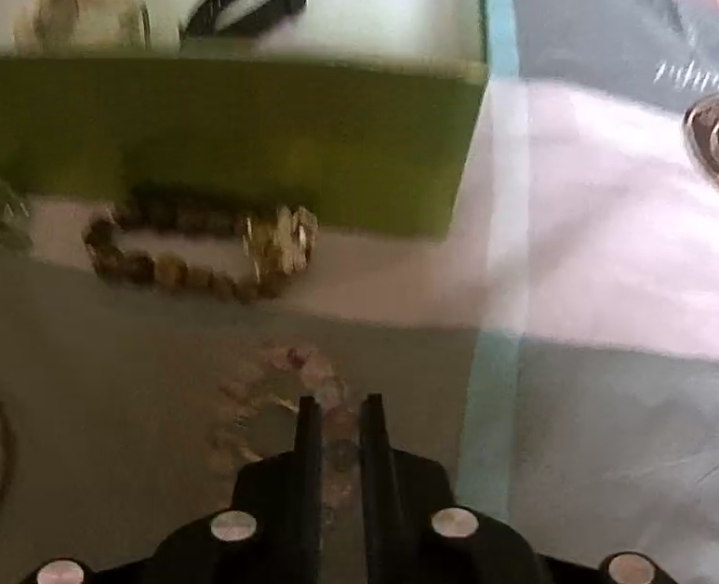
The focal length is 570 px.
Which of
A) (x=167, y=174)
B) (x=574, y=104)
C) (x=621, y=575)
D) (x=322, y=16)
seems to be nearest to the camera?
(x=621, y=575)

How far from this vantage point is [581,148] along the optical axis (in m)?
0.225

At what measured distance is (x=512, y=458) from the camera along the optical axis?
6.26 inches

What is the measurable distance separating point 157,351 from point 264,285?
0.131 ft

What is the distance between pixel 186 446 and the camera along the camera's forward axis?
156mm

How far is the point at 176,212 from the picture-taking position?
191 millimetres

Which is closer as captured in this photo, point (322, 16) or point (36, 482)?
point (36, 482)

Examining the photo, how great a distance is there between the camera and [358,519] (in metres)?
0.148

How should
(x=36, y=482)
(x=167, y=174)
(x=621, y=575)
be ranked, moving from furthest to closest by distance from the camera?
(x=167, y=174)
(x=36, y=482)
(x=621, y=575)

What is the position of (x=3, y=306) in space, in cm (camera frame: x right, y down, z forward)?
(-12.5, 0.6, 17.4)

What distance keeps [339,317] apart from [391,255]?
1.16 inches

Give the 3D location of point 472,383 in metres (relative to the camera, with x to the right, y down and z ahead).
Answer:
(0.034, 0.028, 0.171)

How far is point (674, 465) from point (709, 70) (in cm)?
22.8

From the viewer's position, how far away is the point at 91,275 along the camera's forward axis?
182 millimetres

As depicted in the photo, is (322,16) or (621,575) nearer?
(621,575)

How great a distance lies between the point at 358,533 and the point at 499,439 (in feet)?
0.161

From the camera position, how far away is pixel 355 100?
0.479 feet

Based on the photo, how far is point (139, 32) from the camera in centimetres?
23.7

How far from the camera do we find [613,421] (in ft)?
0.542

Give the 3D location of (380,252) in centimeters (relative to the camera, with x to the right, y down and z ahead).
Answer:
(0.7, -1.3, 19.3)

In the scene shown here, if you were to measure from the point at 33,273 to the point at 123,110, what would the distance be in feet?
0.235

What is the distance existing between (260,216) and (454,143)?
0.072m

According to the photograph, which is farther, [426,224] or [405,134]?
[426,224]
